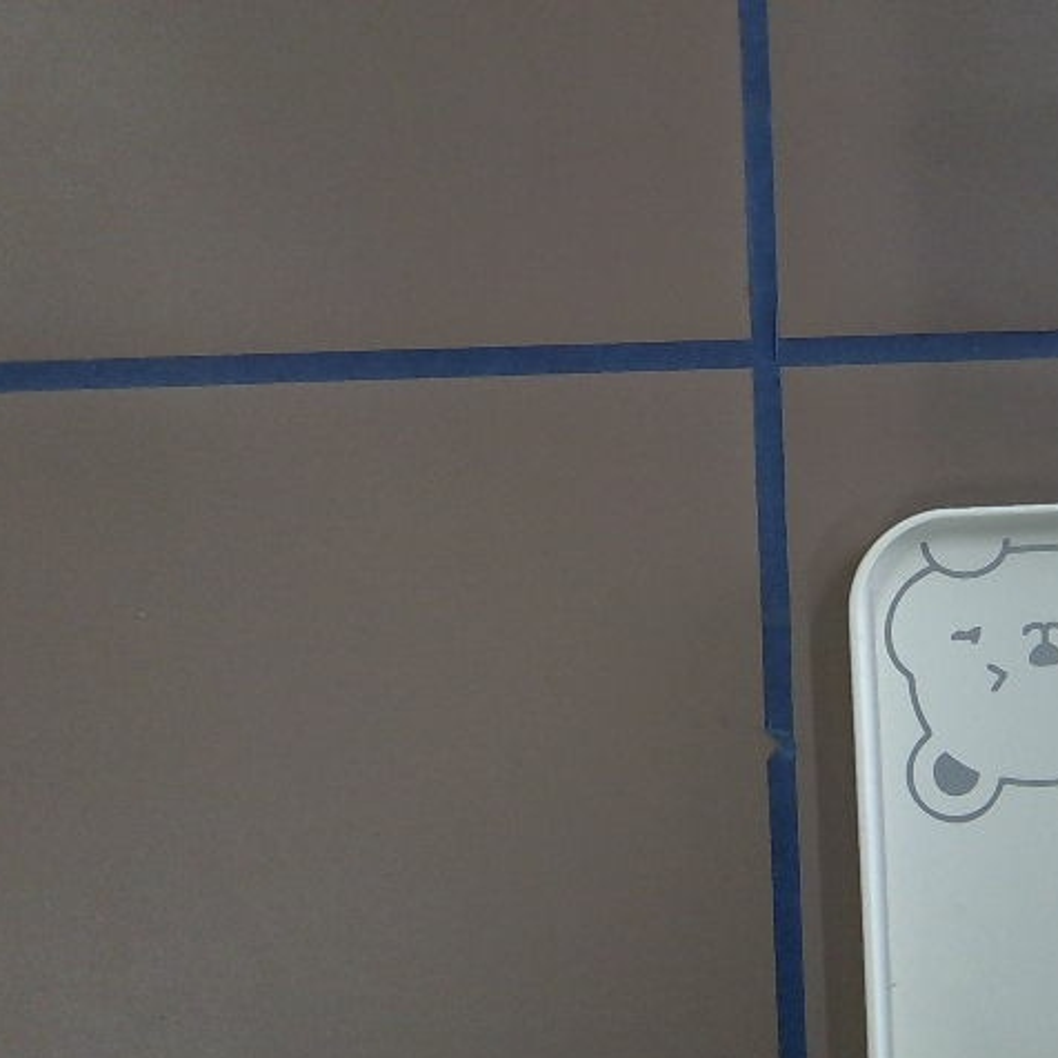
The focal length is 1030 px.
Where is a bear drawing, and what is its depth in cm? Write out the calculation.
Location: (1036, 656)
Edge pixels: (1037, 545), (1051, 783)
Apparent size = √((1051 − 1037)² + (783 − 545)²) = 238 px
Actual size ≈ 8.4 cm
Depth = focal length × actual size ÷ apparent size = 1030 × 8.4 ÷ 238 = 36.4 cm
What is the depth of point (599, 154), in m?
0.35
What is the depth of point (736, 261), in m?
0.36
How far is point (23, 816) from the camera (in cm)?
34.7
